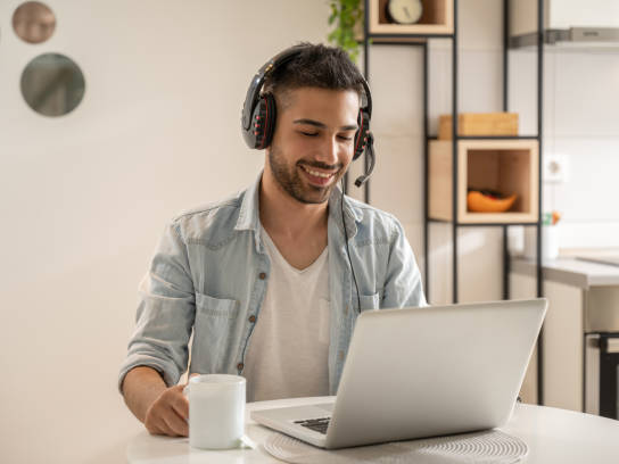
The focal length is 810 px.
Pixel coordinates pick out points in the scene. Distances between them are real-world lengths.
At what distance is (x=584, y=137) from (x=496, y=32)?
50cm

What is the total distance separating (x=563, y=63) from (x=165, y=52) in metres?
1.42

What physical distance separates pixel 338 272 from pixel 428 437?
1.95ft

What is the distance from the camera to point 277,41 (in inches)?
108

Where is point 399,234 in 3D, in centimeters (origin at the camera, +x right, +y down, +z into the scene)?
(20, 1, 178)

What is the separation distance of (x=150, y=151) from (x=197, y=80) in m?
0.29

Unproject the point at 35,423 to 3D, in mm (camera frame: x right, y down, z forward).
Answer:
(-914, 641, 2708)

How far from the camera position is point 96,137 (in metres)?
2.69

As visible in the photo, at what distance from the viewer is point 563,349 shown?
263 centimetres

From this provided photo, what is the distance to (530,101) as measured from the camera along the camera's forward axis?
2.93m

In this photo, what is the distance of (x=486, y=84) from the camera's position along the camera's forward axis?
290 cm

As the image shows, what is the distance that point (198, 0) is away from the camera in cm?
272

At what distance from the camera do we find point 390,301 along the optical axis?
173 centimetres

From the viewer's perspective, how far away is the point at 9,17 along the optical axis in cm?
262

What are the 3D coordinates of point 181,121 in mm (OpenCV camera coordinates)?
(-432, -375, 2736)

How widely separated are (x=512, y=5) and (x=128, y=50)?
1347mm

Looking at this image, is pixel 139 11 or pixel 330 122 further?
pixel 139 11

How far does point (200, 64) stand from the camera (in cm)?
273

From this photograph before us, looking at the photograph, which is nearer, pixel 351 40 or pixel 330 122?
pixel 330 122

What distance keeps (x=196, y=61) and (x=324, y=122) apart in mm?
1245

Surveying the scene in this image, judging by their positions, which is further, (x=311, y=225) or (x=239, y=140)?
(x=239, y=140)
